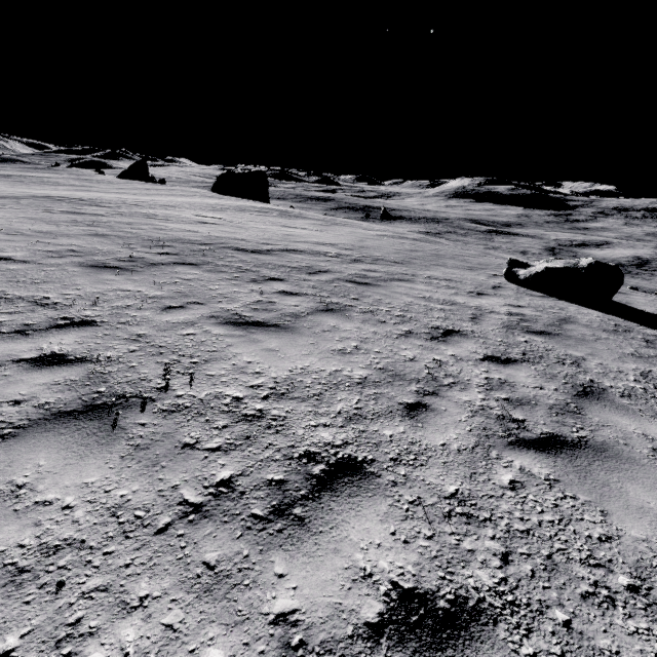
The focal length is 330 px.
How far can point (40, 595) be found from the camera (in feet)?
5.38

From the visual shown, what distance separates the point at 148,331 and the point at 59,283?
2.71 meters

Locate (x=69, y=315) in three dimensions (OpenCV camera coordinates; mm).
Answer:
(-3665, -181, 4645)

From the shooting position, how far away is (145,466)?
7.97 ft

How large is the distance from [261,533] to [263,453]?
68 cm

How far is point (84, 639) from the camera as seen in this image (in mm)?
1510

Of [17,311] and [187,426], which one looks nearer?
[187,426]

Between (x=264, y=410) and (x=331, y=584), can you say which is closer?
(x=331, y=584)

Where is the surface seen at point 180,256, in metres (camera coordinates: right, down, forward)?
(-3.91, -1.91, 8.66)

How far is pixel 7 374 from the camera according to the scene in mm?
3254

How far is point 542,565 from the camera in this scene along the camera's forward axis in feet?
6.98

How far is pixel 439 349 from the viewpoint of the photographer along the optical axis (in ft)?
17.0

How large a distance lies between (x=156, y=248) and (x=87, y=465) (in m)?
8.04

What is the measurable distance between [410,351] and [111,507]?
13.0 feet

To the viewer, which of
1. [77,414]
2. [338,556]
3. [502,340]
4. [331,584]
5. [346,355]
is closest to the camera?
[331,584]

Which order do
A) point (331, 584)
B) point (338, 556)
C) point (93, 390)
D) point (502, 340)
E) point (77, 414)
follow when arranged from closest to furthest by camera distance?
point (331, 584), point (338, 556), point (77, 414), point (93, 390), point (502, 340)

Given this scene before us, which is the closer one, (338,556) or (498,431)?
(338,556)

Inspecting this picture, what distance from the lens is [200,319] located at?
5082 millimetres

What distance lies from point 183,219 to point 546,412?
54.2 feet

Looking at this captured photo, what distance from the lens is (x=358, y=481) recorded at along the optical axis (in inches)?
100

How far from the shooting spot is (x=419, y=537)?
7.18 feet

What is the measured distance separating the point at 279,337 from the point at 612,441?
4129 millimetres

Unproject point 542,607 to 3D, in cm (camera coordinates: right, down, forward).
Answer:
(123, 160, 189)
